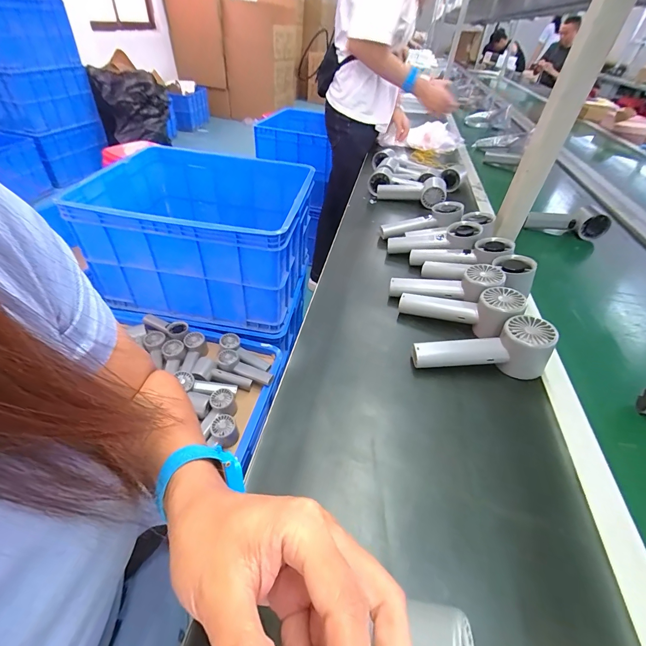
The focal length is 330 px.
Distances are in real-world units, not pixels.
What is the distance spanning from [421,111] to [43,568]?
1.958m

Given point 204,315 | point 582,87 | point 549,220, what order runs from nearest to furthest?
point 582,87 → point 549,220 → point 204,315

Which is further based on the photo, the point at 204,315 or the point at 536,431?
the point at 204,315

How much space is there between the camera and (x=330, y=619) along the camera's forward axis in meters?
0.120

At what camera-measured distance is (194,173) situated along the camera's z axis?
1.195 metres

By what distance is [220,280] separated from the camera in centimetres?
92.4

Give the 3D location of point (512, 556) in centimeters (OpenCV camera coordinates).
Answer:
(15.9, 19.5, 28.0)

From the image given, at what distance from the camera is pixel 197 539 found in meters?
0.153

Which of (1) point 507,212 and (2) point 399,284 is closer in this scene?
(2) point 399,284

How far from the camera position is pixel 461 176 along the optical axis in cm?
88.2

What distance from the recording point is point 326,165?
1.552 m

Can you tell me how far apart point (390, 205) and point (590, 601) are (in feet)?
2.447

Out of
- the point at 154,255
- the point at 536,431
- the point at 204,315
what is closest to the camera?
the point at 536,431

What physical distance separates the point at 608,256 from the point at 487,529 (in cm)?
71.6

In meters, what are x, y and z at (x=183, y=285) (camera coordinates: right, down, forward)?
(-0.398, -0.107, 0.953)

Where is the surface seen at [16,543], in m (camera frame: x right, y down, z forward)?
(-0.134, 0.096, 0.146)

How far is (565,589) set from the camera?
0.844ft

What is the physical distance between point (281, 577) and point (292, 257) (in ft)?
2.940

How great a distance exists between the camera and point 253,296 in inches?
37.22

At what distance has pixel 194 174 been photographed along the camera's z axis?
1.199 m

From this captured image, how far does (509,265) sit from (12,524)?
582mm

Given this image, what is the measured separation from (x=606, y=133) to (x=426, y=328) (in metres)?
2.069
